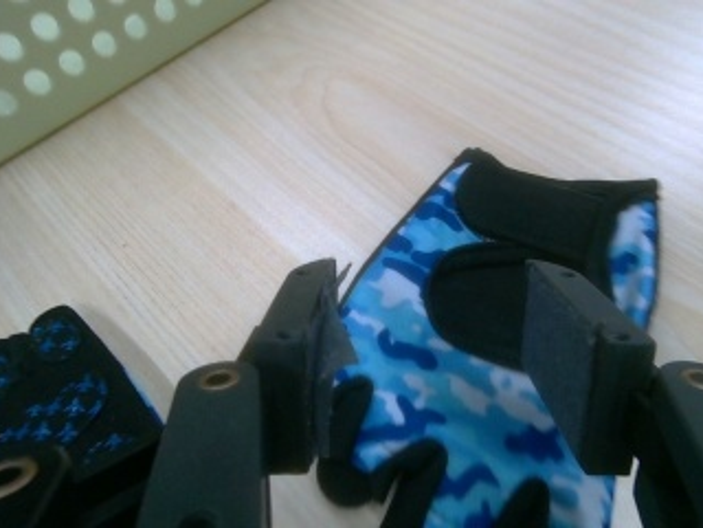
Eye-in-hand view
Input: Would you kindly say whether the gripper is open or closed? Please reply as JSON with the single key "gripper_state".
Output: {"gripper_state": "open"}
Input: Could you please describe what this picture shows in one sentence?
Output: A black robotic gripper is above a pale wood-grain surface with two gloves on it, and part of an olive-coloured container with round holes is in the upper left corner.
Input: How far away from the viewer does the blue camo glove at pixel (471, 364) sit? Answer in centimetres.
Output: Somewhere near 12.6 cm.
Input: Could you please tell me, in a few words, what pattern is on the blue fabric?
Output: Camouflage print
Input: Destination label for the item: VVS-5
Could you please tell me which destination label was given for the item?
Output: The destination label given is VVS-5.
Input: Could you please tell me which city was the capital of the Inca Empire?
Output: The capital of the Inca Empire was Cusco.
